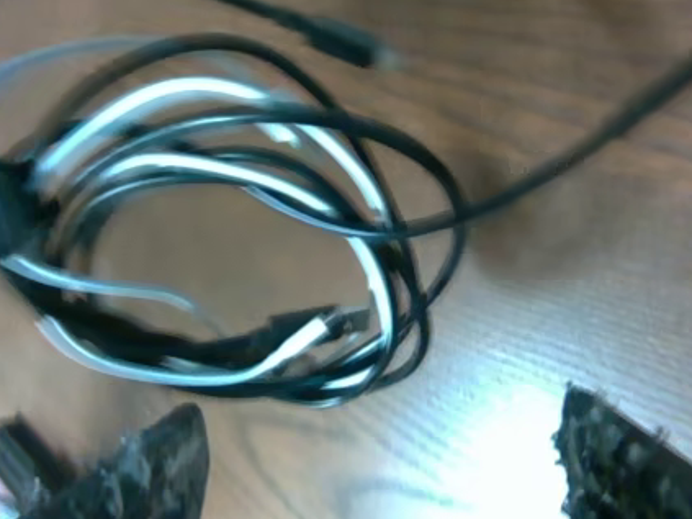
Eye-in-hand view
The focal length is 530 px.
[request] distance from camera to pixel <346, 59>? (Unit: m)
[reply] 0.325
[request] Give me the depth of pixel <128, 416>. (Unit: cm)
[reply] 47.4
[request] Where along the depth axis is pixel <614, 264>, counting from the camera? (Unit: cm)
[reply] 23.1
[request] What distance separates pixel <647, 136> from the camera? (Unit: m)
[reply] 0.223
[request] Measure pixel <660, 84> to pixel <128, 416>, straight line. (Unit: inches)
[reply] 18.3
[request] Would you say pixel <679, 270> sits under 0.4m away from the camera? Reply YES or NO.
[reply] YES.
